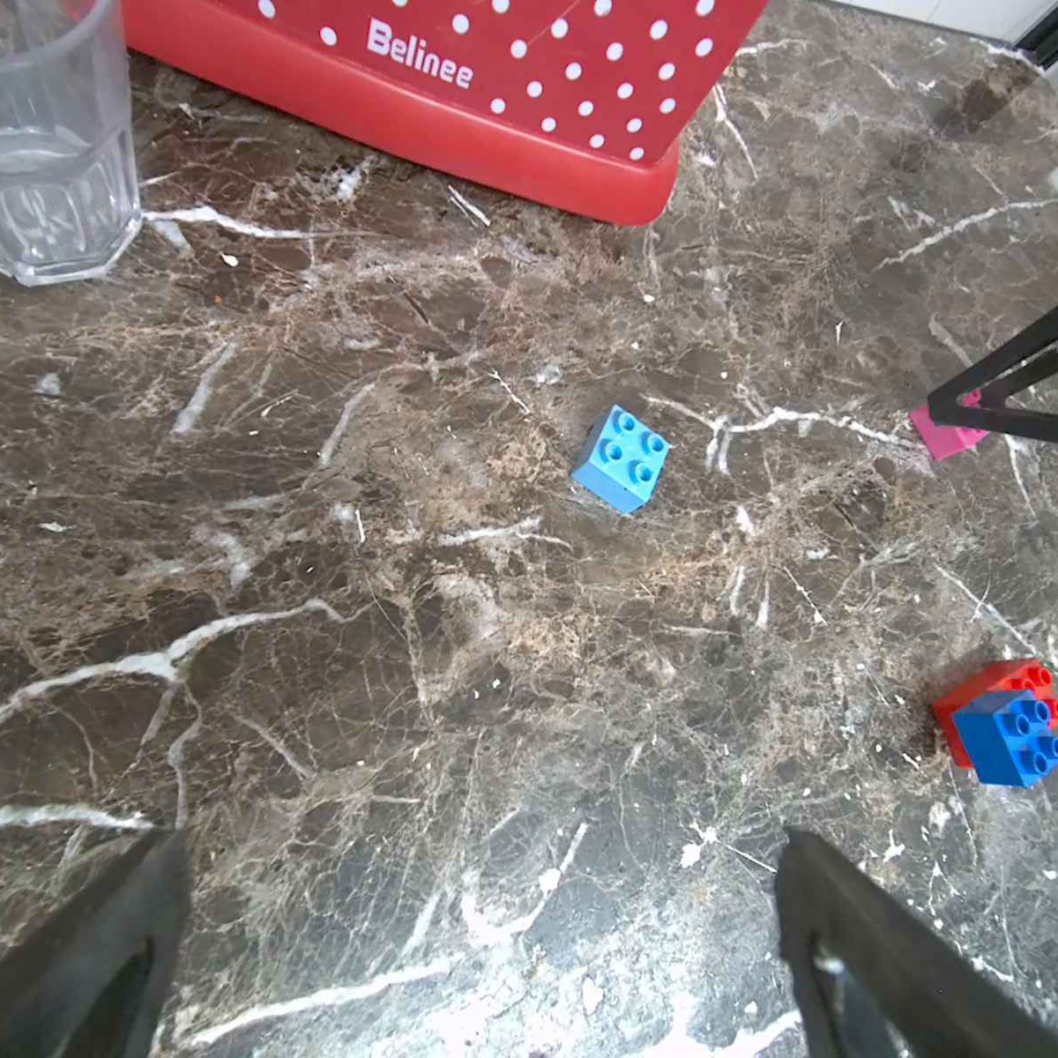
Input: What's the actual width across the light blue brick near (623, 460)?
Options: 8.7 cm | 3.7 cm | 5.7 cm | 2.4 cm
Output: 3.7 cm
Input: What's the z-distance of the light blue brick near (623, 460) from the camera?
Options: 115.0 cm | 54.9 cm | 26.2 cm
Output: 26.2 cm
